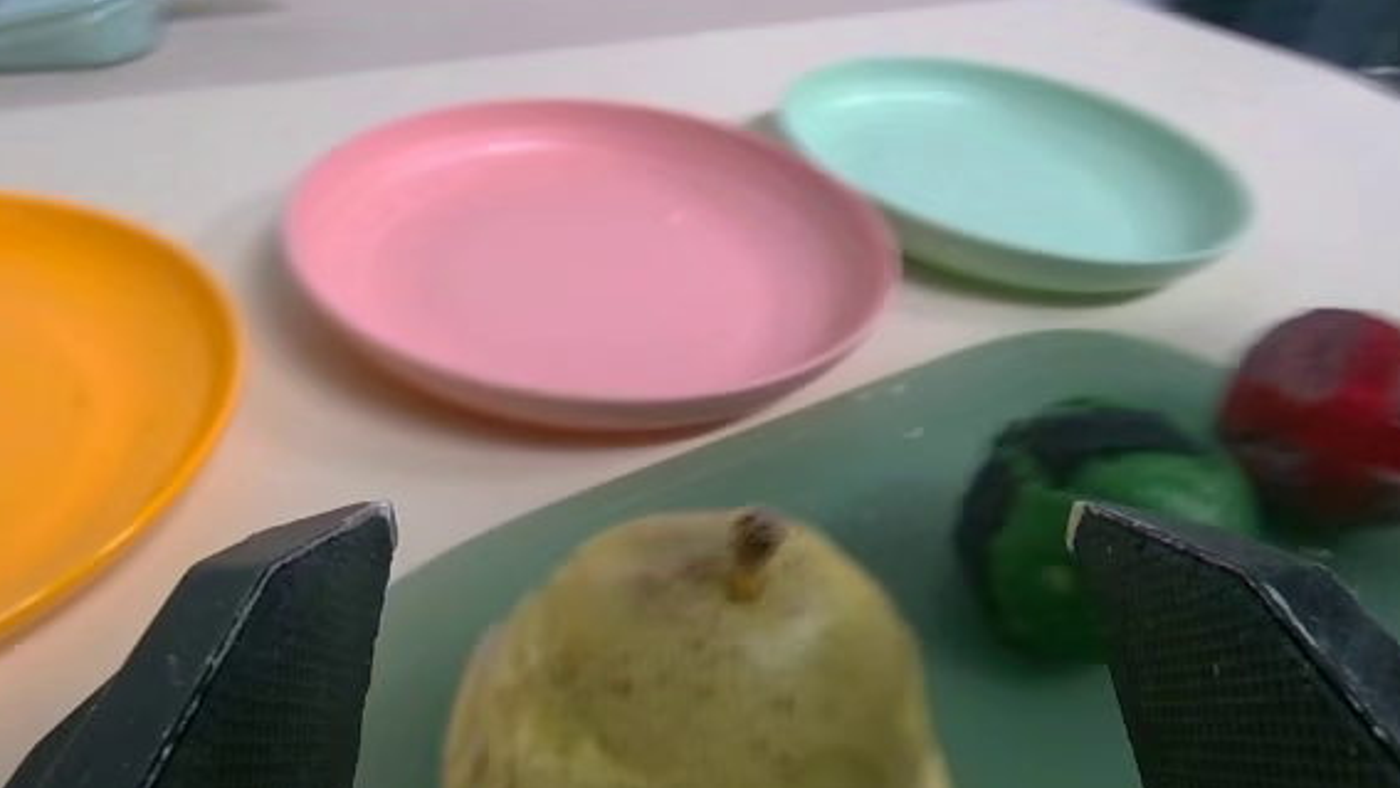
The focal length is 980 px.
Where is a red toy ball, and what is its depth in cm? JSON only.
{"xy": [1329, 408], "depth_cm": 23.4}
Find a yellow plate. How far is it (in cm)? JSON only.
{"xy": [50, 354], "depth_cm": 26.9}
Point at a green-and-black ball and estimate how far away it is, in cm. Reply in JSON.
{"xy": [1082, 448], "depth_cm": 19.6}
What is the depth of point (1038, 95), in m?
0.47
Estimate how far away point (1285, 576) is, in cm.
7.3
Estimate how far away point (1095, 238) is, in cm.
39.2
